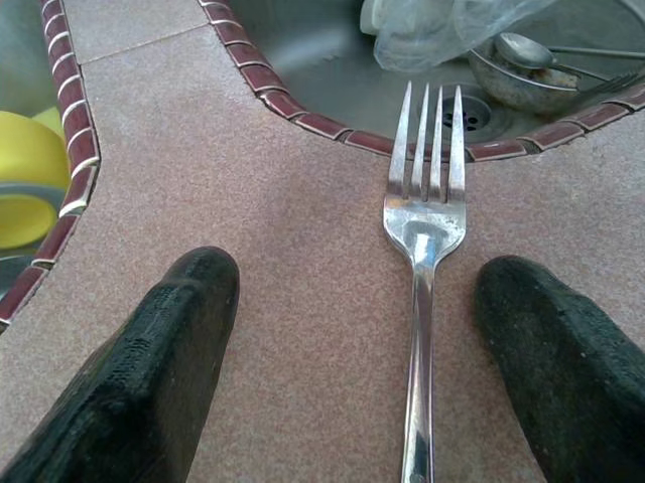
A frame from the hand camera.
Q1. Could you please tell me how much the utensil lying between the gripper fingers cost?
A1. Sorry, the photo can't show that.

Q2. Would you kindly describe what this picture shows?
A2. A metal fork lies on a pinkish speckled counter between two dark gripper fingers, with a sink holding a plastic bag, a bowl and utensils behind it.

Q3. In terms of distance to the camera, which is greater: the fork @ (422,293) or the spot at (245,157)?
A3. spot at (245,157)

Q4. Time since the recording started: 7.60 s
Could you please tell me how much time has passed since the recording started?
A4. 7.60 s

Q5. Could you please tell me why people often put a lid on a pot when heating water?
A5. A lid traps heat, so the water boils faster.

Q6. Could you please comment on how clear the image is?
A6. The image is fairly clear, with slightly soft, grainy detail.

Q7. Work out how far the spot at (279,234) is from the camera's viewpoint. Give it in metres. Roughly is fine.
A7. 0.12

